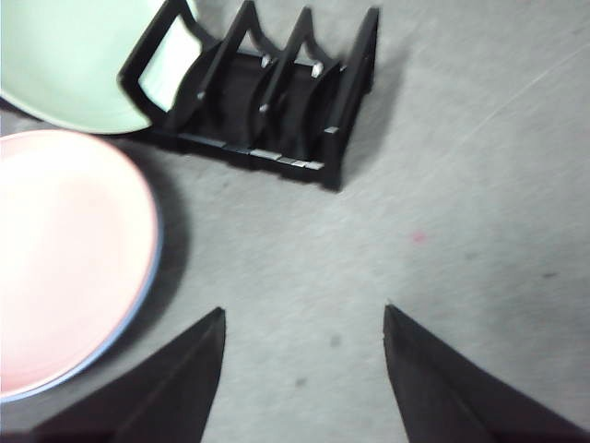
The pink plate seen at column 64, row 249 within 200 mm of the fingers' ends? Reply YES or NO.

NO.

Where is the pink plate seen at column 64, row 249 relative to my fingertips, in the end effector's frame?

185 mm to the left; 67 mm down; 191 mm forward.

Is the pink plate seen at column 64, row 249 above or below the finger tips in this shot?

Above.

